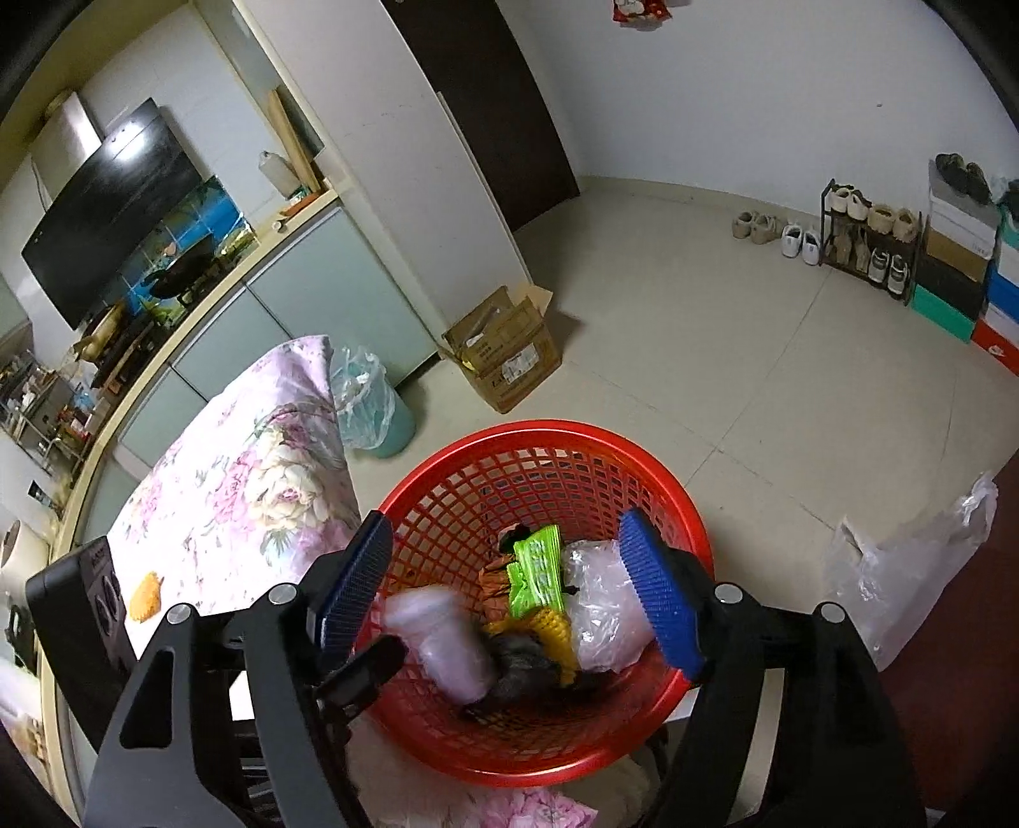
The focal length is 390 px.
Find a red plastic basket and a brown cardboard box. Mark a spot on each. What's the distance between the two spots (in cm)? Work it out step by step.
Red plastic basket: pixel (539, 472), depth ~ 25.7 cm
Brown cardboard box: pixel (504, 349), depth ~ 108.6 cm
Gap in the image plane ~ 23.1 cm
Depth gap = 108.6 - 25.7 = 82.9 cm
Total distance = sqrt(gap in the image plane**2 + depth gap**2) = sqrt(23.1**2 + 82.9**2) = 86.1 cm
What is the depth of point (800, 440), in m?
0.761
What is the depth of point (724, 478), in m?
0.807
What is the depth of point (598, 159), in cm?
184.3
